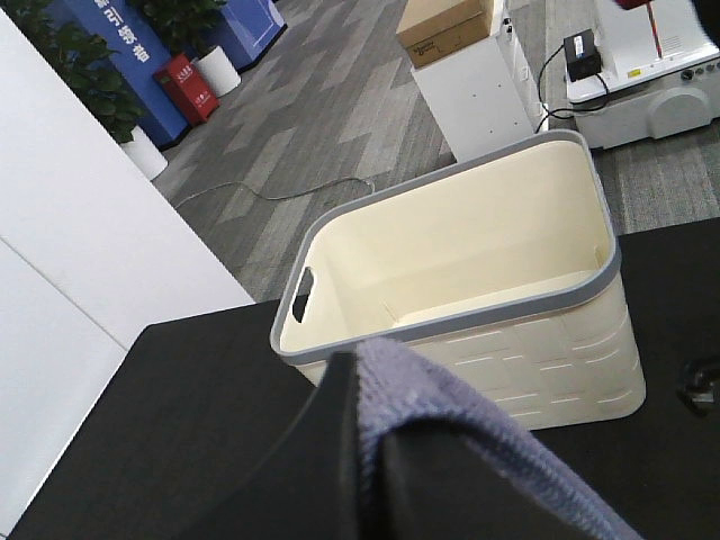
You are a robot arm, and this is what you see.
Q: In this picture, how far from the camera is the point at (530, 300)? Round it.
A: Depth: 48 centimeters.
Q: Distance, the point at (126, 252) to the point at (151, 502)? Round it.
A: approx 67 centimeters
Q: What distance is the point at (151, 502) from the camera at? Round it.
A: It's 80 centimeters away.
